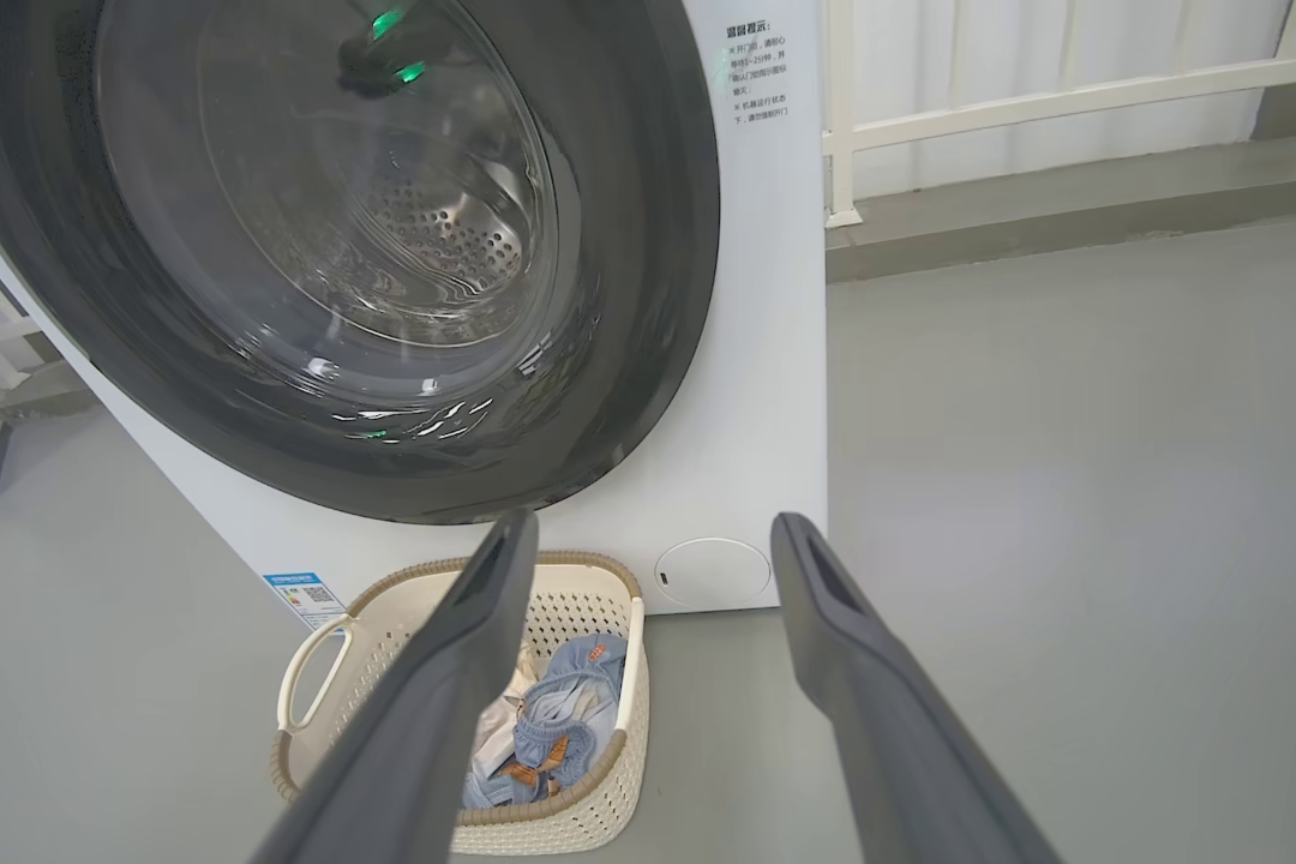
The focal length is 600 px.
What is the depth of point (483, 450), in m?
0.426
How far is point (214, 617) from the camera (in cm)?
76.3
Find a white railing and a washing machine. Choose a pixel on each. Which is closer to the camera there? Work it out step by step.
White railing: pixel (996, 115), depth ≈ 104.7 cm
Washing machine: pixel (399, 238), depth ≈ 41.9 cm
Comparison: 41.9 < 104.7
Answer: washing machine
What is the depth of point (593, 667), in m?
0.483
